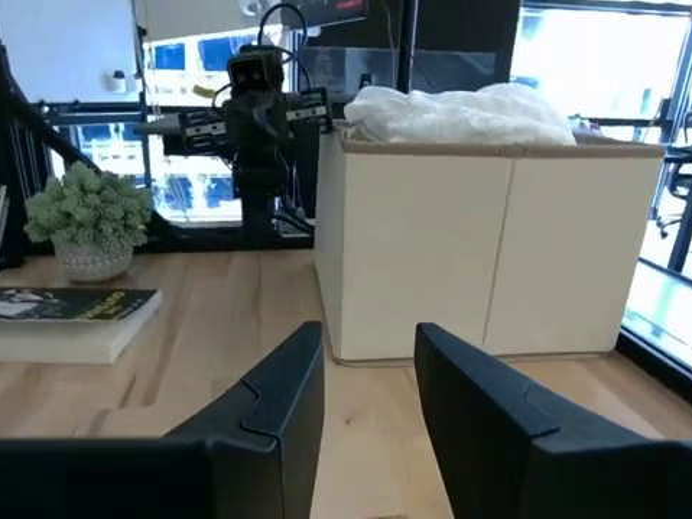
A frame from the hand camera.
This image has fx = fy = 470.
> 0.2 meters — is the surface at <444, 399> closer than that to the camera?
yes
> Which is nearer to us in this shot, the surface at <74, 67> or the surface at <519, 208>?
surface at <519, 208>
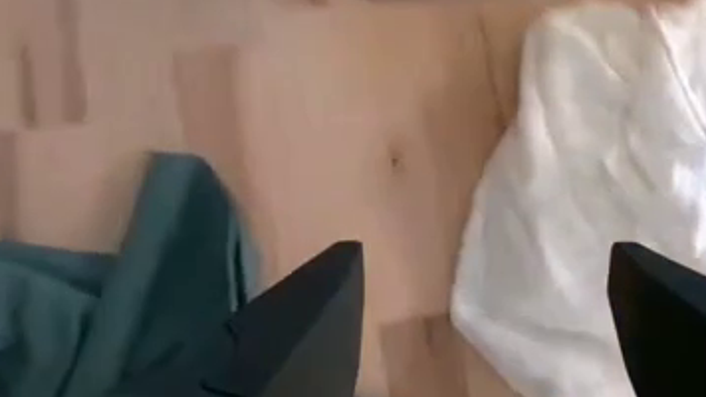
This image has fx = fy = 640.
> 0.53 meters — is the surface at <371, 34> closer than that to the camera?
yes
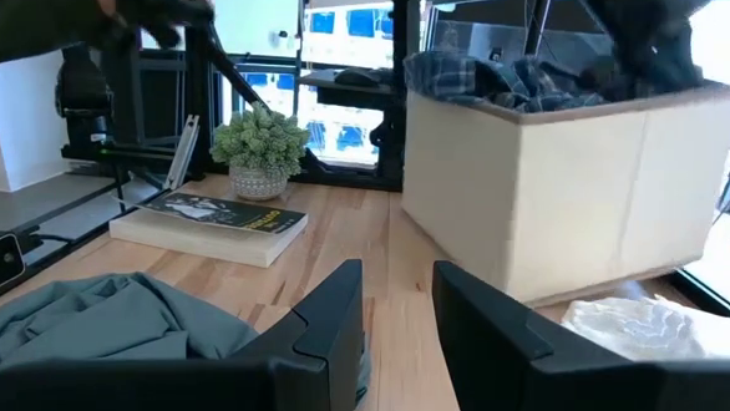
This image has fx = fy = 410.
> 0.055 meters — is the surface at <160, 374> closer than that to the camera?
yes
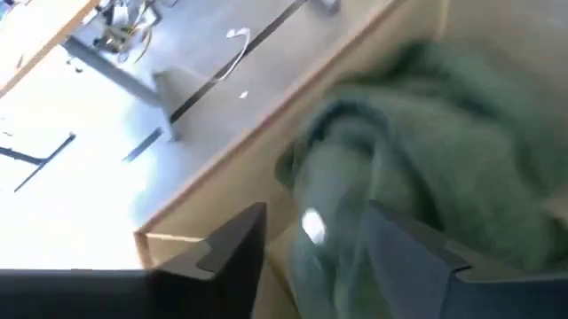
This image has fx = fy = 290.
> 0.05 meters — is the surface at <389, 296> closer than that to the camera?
no
